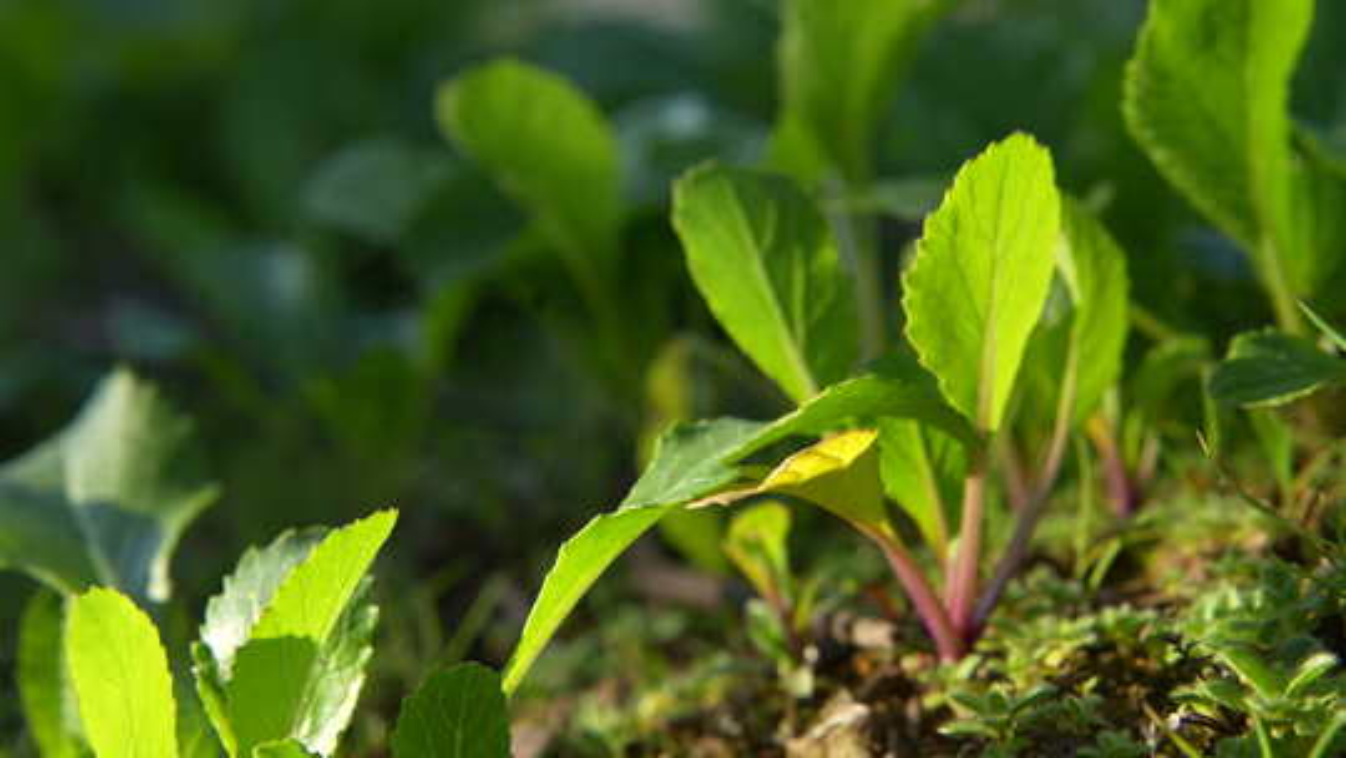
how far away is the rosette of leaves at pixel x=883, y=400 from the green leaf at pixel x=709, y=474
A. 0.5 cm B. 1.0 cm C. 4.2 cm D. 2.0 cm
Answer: C.
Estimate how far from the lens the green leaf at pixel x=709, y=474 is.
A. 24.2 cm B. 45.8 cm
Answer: B.
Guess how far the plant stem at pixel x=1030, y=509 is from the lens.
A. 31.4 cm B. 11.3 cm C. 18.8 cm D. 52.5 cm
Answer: D.
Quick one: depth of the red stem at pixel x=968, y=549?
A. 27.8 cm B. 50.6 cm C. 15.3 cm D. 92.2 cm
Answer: B.
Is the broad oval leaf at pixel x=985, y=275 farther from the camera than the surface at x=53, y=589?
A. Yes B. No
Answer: B.
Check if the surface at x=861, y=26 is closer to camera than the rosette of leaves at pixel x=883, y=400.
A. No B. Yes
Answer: A.
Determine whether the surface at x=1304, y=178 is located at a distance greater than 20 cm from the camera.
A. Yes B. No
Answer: A.
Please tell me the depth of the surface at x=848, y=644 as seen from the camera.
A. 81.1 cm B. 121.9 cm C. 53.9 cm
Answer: C.
